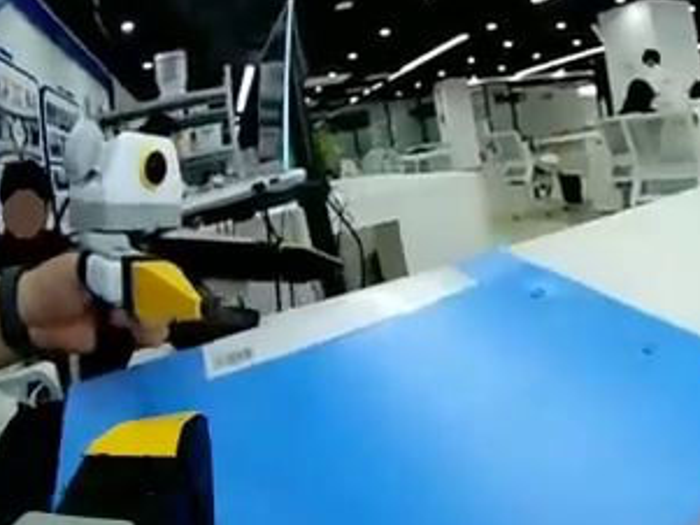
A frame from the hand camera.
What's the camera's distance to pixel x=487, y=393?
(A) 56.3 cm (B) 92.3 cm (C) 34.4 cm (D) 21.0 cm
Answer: (D) 21.0 cm
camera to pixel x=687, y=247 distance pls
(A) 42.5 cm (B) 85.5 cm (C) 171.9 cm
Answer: (A) 42.5 cm
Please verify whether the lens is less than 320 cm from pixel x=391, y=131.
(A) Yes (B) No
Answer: (B) No
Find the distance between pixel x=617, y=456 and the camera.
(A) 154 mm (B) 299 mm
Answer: (A) 154 mm
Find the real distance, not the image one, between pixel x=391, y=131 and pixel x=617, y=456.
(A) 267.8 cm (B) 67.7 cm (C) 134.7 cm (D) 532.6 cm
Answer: (D) 532.6 cm
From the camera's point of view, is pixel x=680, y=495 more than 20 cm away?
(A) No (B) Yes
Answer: (A) No
